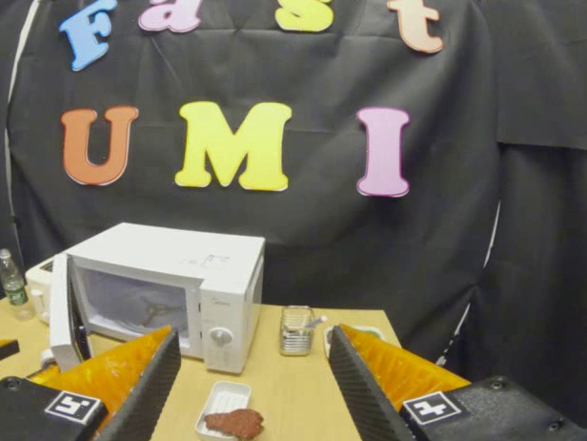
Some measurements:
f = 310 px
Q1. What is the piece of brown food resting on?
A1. a small white tray

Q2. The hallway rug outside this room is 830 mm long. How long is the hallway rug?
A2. 830 mm

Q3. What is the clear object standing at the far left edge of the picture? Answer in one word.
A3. bottle

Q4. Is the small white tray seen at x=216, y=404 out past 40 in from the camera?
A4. No.

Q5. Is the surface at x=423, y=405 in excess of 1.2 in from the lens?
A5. Yes.

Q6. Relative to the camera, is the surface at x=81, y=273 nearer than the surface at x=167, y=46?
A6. Yes.

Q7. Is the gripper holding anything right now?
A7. no, nothing

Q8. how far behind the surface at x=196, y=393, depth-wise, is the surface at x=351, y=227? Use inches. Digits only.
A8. 17.9

